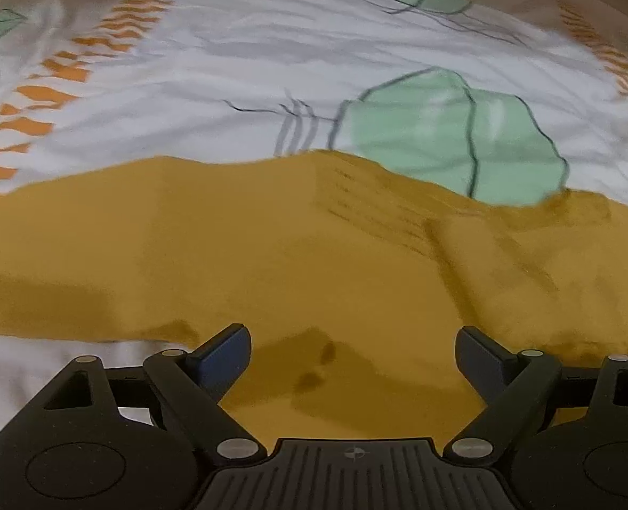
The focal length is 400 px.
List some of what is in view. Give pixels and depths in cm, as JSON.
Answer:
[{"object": "mustard-yellow knit garment", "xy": [263, 248], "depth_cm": 24.6}]

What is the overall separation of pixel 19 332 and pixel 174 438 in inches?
7.73

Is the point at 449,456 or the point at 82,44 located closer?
the point at 449,456

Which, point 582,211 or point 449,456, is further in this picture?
point 582,211

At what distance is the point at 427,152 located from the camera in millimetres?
331

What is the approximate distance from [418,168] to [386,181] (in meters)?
0.040

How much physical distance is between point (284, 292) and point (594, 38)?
89.7 cm

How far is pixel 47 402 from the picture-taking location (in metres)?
0.071

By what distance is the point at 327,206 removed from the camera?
0.275m

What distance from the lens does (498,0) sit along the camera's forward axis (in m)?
0.639

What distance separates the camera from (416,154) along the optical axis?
0.327 metres

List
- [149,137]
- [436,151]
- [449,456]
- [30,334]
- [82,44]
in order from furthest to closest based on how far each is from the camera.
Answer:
[82,44] > [436,151] > [149,137] > [30,334] > [449,456]

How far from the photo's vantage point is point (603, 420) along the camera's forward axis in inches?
2.26

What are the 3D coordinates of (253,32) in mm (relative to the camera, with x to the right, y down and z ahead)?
(-81, -273, 434)

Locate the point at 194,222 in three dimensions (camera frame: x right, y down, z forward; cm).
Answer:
(-7.7, -2.0, 24.9)

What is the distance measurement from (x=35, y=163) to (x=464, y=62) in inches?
18.65

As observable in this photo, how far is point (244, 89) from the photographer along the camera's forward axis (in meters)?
0.349

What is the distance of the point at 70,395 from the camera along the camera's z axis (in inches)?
3.10
